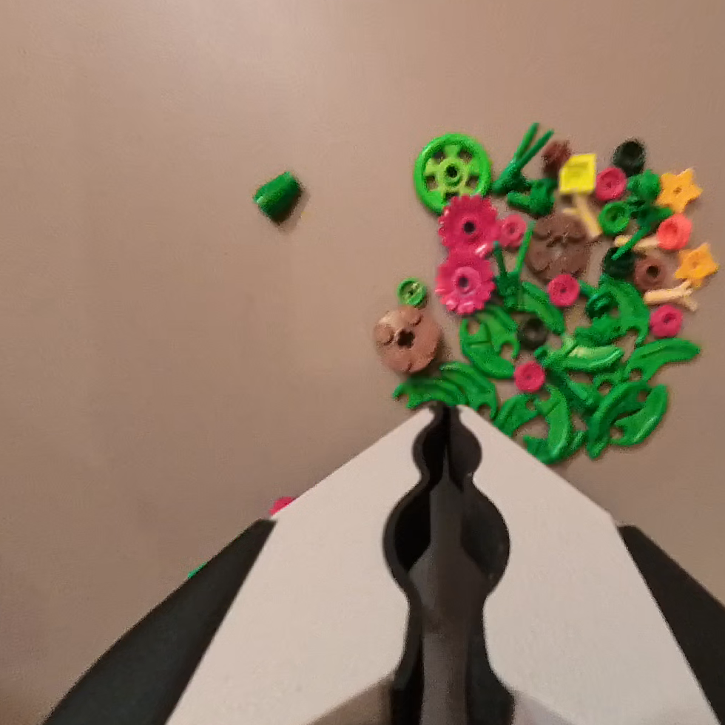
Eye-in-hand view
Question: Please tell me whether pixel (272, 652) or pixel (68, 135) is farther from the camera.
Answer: pixel (68, 135)

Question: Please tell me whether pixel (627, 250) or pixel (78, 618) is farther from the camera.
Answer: pixel (78, 618)

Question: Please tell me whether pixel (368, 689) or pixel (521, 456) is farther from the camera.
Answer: pixel (521, 456)

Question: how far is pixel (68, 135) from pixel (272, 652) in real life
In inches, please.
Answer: around 6.0 inches

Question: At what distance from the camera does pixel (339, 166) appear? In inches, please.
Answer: around 6.4 inches

